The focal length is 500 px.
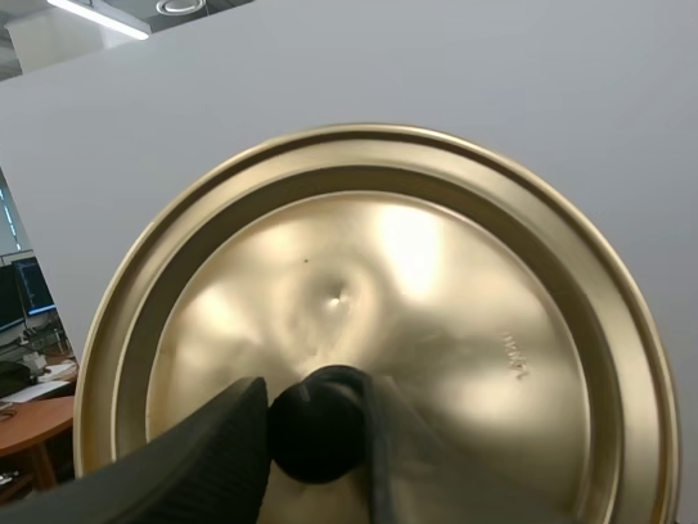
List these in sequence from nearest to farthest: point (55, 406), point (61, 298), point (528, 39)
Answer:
point (528, 39) < point (61, 298) < point (55, 406)

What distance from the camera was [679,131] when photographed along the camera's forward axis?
1.498ft

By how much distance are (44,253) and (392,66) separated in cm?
45.7

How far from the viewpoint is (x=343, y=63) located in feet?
1.67

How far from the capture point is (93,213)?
58.7cm

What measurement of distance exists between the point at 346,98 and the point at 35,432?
83.21 inches

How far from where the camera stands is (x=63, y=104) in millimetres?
577

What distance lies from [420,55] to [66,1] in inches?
154.69

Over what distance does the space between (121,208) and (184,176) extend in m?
0.09

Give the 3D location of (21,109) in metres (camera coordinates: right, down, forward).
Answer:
(-0.375, -0.175, 0.588)

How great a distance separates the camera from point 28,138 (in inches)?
23.28

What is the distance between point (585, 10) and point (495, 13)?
0.08 meters

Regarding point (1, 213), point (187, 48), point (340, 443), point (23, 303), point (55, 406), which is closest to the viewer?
point (340, 443)

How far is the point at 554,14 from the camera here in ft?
1.52

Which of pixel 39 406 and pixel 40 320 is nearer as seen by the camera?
pixel 39 406

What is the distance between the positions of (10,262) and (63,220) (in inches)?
121.76

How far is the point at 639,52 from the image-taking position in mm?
454

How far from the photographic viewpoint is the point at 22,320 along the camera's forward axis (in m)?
3.14

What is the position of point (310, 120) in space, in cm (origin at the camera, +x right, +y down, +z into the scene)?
(-3.9, -14.7, 52.4)

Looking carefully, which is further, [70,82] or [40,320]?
[40,320]

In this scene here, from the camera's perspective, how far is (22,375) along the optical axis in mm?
2660

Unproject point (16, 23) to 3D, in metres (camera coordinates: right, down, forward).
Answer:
(-2.327, -1.671, 3.609)

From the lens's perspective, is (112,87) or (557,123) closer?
(557,123)
